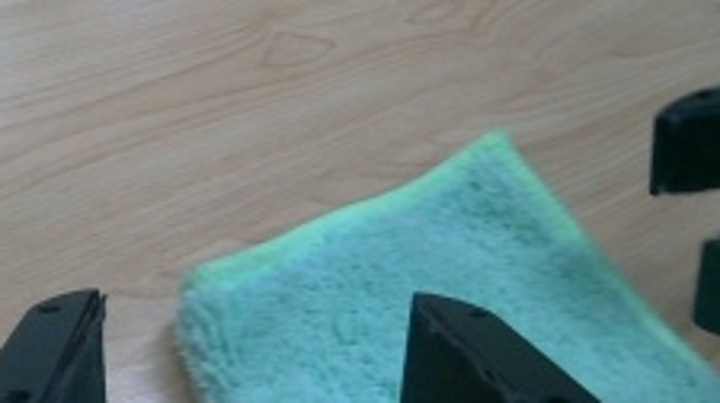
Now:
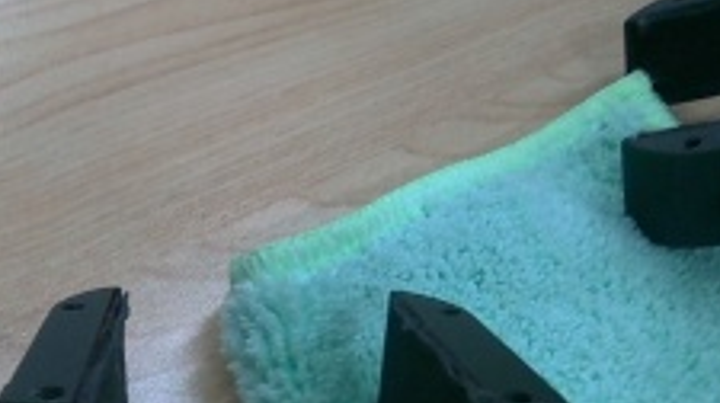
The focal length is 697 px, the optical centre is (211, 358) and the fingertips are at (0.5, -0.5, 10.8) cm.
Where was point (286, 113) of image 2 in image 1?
[224, 175]
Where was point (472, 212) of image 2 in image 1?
[361, 240]
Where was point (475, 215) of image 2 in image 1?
[364, 242]
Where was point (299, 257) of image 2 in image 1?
[227, 272]
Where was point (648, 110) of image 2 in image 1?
[505, 159]
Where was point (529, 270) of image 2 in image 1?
[407, 282]
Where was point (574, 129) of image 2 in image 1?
[448, 175]
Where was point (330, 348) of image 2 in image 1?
[253, 337]
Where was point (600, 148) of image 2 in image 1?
[466, 189]
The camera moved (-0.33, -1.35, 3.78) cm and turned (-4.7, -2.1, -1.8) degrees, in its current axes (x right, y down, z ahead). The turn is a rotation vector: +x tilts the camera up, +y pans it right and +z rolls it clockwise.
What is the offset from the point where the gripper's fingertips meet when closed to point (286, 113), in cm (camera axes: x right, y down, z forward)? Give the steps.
In image 1: (224, 175)
Lens distortion: small
Corrected for the turn = (224, 175) rotated by (4.7, 2.1, 1.8) degrees = (257, 113)
Parallax in x = 257 - 286 = -29 px
Pixels from centre = 257 - 211 = 46 px
Depth = (focal length · move right - pixels from centre · move ahead) / parallax = (697 · (-0.33) - 46 · 3.78) / (-29) = (-230.01 - 173.88) / (-29) = -403.89 / (-29) = 13.9 cm
Right of the camera = (x - centre x) · depth / focal length = (286 - 211) · 13.9 / 697 = 1.5 cm
Down from the camera = (y - centre y) · depth / focal length = (113 - 358) · 13.9 / 697 = -4.9 cm
From the fingertips = (right, down, depth) - fingertips = (1.5, -4.9, 13.9) - (0.5, -0.5, 10.8) = (1.0, -4.4, 3.1) cm
Between the fingers? no
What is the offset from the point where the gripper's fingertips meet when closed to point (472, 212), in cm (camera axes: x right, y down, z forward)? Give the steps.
In image 1: (361, 240)
Lens distortion: small
Corrected for the turn = (361, 240) rotated by (4.7, 2.1, 1.8) degrees = (395, 184)
Parallax in x = 395 - 472 = -77 px
Pixels from centre = 395 - 211 = 184 px
Depth = (focal length · move right - pixels from centre · move ahead) / parallax = (697 · (-0.33) - 184 · 3.78) / (-77) = (-230.01 - 695.52) / (-77) = -925.53 / (-77) = 12.0 cm
Right of the camera = (x - centre x) · depth / focal length = (472 - 211) · 12.0 / 697 = 4.5 cm
Down from the camera = (y - centre y) · depth / focal length = (212 - 358) · 12.0 / 697 = -2.5 cm
From the fingertips = (right, down, depth) - fingertips = (4.5, -2.5, 12.0) - (0.5, -0.5, 10.8) = (4.0, -2.0, 1.2) cm
Between the fingers? no
